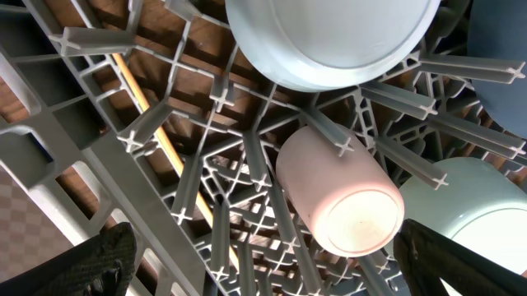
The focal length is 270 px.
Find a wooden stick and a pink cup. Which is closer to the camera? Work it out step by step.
Wooden stick: at (174, 159), depth ≈ 22.6 cm
Pink cup: at (342, 193), depth ≈ 14.9 cm
Depths: 14.9 < 22.6
Closer: pink cup
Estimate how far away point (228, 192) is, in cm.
24.4
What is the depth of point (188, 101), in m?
0.229
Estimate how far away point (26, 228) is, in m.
0.252
